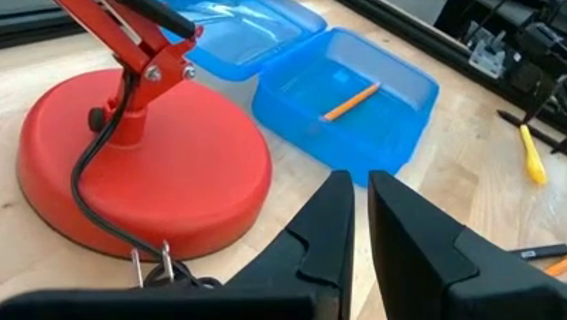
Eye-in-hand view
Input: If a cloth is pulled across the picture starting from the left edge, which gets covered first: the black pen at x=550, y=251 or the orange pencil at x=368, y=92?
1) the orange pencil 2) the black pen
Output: 1
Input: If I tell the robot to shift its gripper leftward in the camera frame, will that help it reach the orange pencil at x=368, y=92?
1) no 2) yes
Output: 1
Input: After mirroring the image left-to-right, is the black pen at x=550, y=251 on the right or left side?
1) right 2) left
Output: 2
